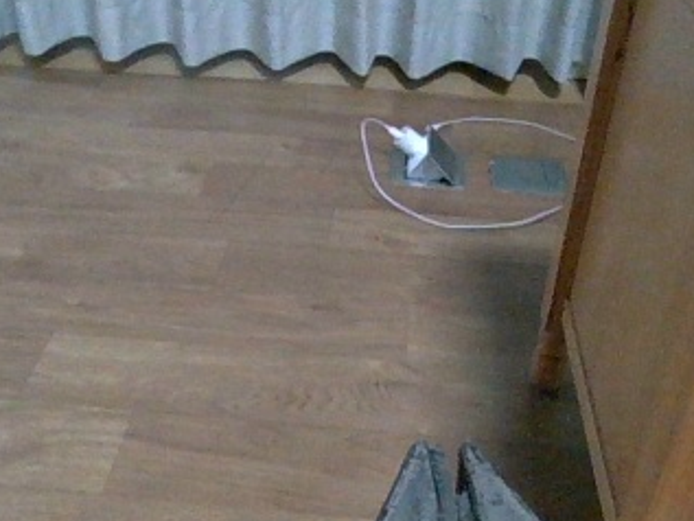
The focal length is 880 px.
depth to the spot at pixel (x=362, y=33): 1.65 metres.
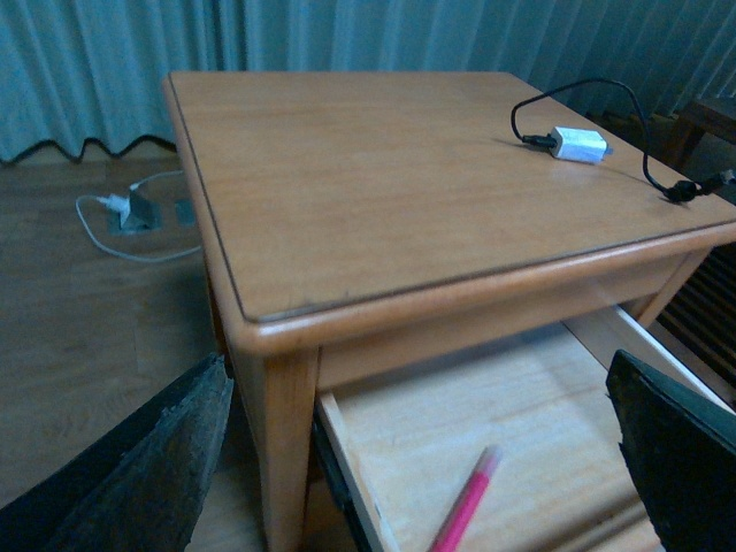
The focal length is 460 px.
depth to the spot at pixel (x=123, y=430): 0.07 metres.
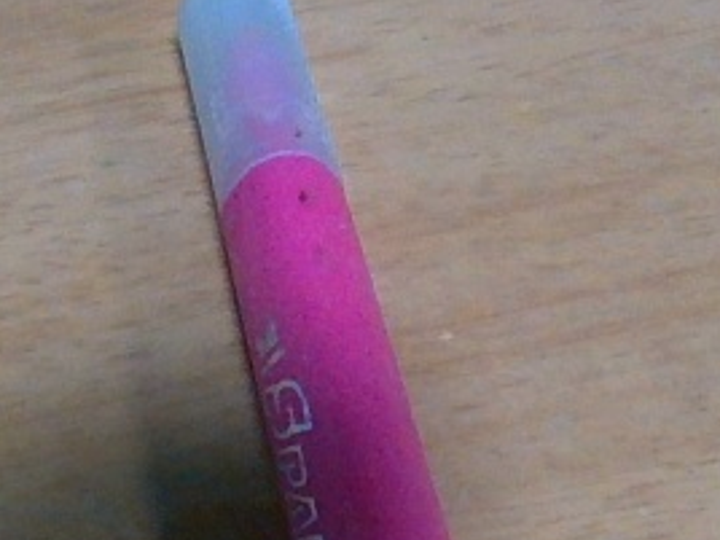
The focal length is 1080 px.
depth to the spot at pixel (x=425, y=498): 0.10 metres.
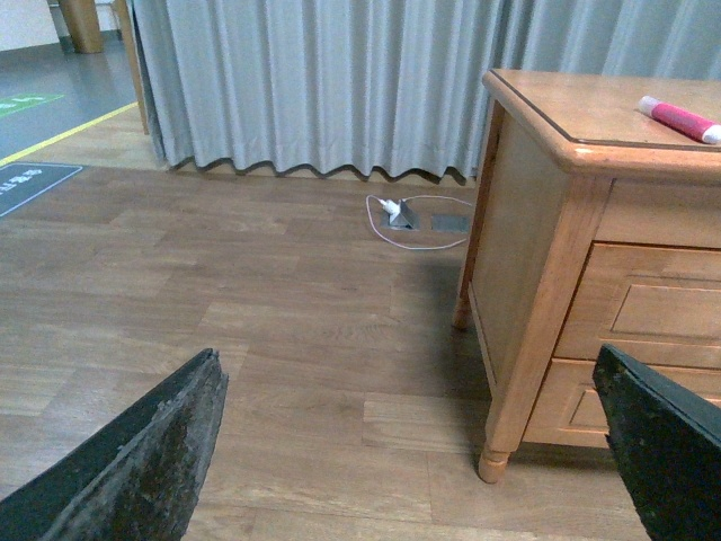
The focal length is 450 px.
depth to the spot at pixel (x=447, y=165): 1.68 metres.
